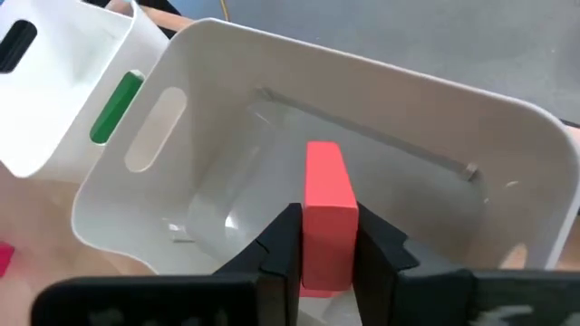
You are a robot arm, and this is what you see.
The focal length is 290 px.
What is the distance between the camera and the salmon-pink bar block seen at (327, 204)?
a. 0.116 m b. 0.163 m c. 0.229 m d. 0.082 m
d

Depth estimate for pixel (107, 50), please.
a. 0.219 m b. 0.519 m c. 0.338 m
c

Please report the distance between the lens and pixel (315, 233).
a. 0.054 m b. 0.034 m c. 0.022 m d. 0.084 m
d

Roughly how far is pixel (315, 233) from the salmon-pink bar block seen at (327, 204) in the actual scene?
0.009 m

distance camera pixel (391, 198)
a. 0.393 m b. 0.037 m c. 0.081 m d. 0.179 m
d

How far away does pixel (309, 51) sit from the point where this was shot?
a. 0.137 m b. 0.069 m
a

Give the depth of pixel (300, 254) relative to the camera.
a. 0.088 m b. 0.215 m c. 0.056 m d. 0.138 m
a

Okay, pixel (541, 190) versus pixel (17, 246): which one's closer to the camera?
a. pixel (541, 190) b. pixel (17, 246)
a

